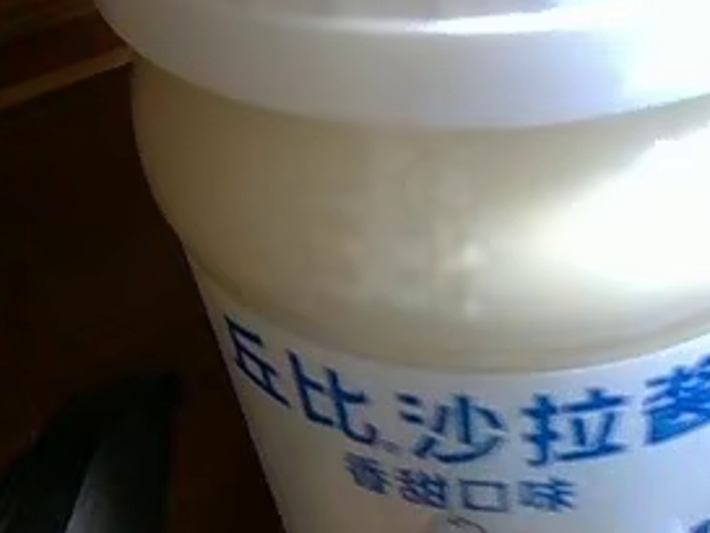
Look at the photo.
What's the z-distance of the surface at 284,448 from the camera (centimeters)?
7.8 cm.
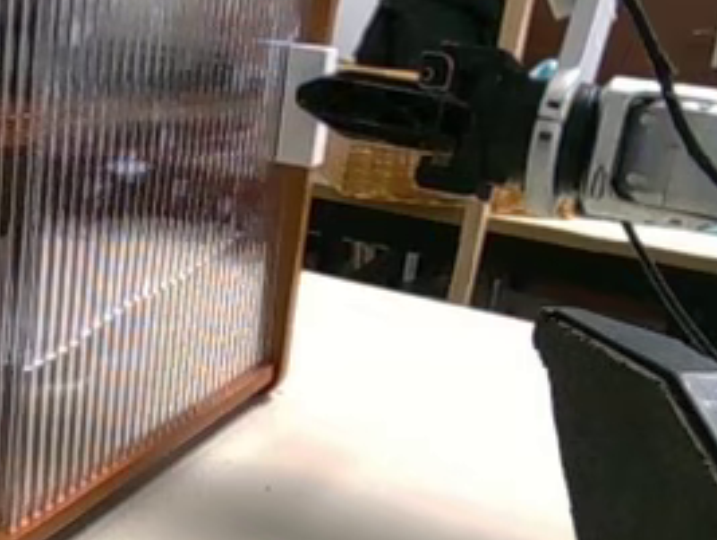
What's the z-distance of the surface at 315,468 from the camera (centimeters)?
48.2 cm.
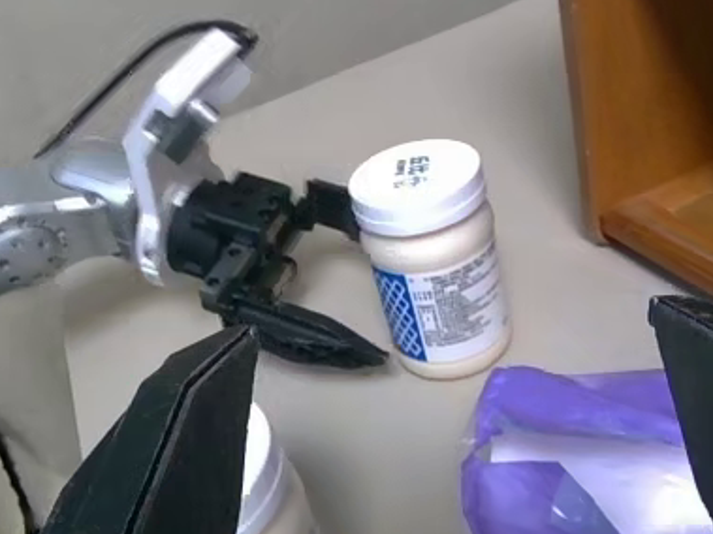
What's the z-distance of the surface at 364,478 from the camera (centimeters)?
27.6 cm.
